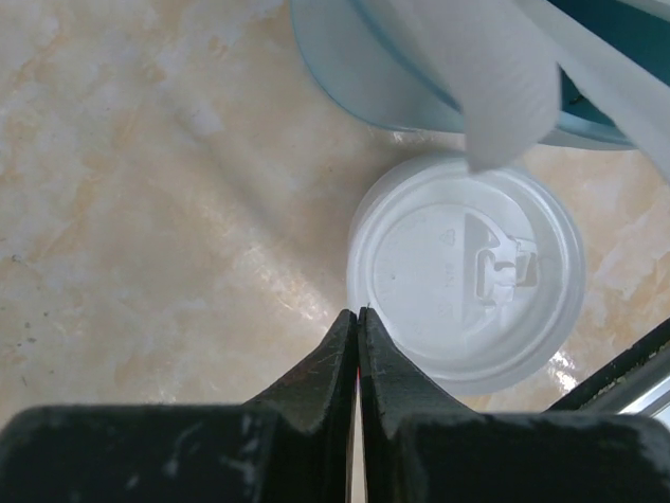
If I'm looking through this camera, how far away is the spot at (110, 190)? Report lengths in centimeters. 21.2 centimeters
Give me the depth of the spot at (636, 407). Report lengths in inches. 10.6 inches
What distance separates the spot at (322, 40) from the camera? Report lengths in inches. 7.8 inches
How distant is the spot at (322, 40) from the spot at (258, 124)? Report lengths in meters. 0.046 meters
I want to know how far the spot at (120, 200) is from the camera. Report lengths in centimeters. 21.3 centimeters
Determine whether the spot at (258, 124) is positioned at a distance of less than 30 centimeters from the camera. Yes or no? Yes
